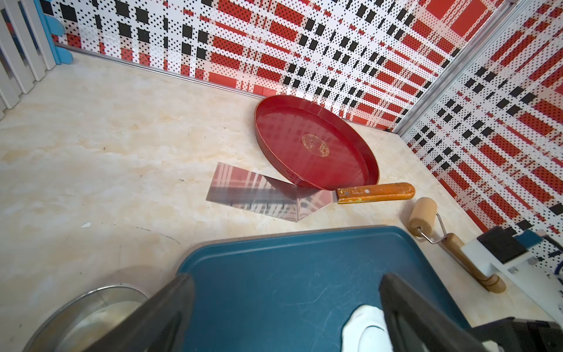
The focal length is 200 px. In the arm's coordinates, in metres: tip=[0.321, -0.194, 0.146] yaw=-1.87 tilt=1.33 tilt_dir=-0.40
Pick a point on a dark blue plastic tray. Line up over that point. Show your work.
Dark blue plastic tray: pixel (280, 290)
Going straight down, the gripper lands at: (229, 340)
Error right in the picture ≈ 0.046 m
Error up in the picture ≈ 0.044 m
Picture right, in the arm's axes = (cos(yaw), sin(yaw)) = (cos(-1.87), sin(-1.87)) = (-0.295, -0.956)
Picture up, in the arm's axes = (-sin(yaw), cos(yaw)) = (0.956, -0.295)
Move = error right · picture right + error up · picture up = 0.046 · (-0.295, -0.956) + 0.044 · (0.956, -0.295) = (0.028, -0.057) m
Goal = tip + move = (0.321, -0.194) + (0.028, -0.057) = (0.349, -0.251) m
Length of the move = √(0.028² + (-0.057)²) = 0.064 m
Already lined up (within 0.02 m)? 0.064 ≥ 0.02, so no
